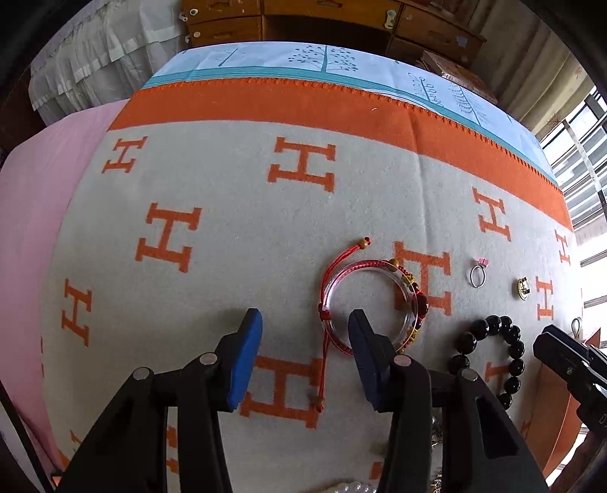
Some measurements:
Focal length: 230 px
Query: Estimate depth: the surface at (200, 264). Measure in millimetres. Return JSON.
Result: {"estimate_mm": 134}
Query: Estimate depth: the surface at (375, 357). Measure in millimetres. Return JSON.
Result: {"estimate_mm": 80}
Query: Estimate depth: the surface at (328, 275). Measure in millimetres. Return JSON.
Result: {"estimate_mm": 135}
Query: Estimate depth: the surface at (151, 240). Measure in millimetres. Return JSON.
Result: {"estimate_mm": 137}
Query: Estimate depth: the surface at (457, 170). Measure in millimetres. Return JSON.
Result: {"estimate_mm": 167}
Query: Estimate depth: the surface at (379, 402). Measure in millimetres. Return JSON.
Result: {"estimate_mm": 65}
